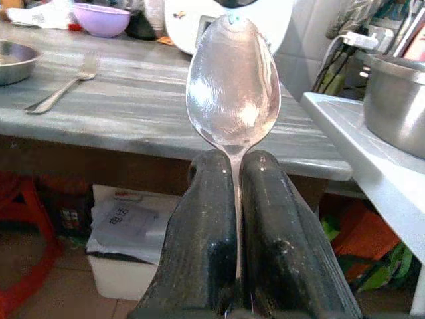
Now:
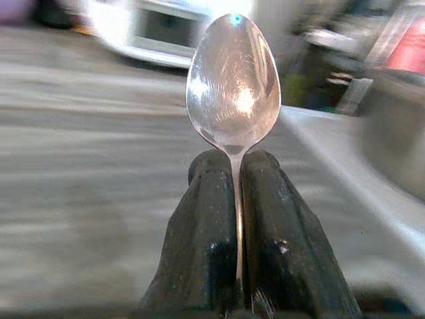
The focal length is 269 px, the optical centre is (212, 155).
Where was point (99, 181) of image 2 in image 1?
[147, 100]
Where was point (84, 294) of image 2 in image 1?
[136, 136]
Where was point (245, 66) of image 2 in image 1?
moved
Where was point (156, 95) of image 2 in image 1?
hidden
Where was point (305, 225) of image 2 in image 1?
on the gripper
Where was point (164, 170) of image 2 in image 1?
hidden
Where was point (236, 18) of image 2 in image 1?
moved
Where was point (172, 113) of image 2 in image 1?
hidden
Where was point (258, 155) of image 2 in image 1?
on the gripper
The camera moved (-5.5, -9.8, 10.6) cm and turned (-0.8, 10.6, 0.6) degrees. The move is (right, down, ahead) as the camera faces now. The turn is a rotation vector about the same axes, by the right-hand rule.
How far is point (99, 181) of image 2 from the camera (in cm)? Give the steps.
In image 1: (147, 100)
Lens distortion: small
Corrected for the turn = (147, 100) rotated by (0.8, -10.6, -0.6) degrees = (90, 93)
Shift in y = 93 - 181 = -88 px
Pixels from centre = 93 - 155 = -62 px
Depth = (focal length * move down - pixels from centre * move ahead) / shift = (269 * (-9.8) - (-62) * 10.6) / (-88) = (-2636.2 - (-657.2)) / (-88) = -1979 / (-88) = 22.5 cm
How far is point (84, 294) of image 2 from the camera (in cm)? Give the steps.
In image 1: (136, 136)
Lens distortion: small
Corrected for the turn = (136, 136) rotated by (0.8, -10.6, -0.6) degrees = (78, 132)
Shift in y = 132 - 294 = -162 px
Pixels from centre = 132 - 155 = -23 px
Depth = (focal length * move down - pixels from centre * move ahead) / shift = (269 * (-9.8) - (-23) * 10.6) / (-162) = (-2636.2 - (-243.8)) / (-162) = -2392.4 / (-162) = 14.8 cm
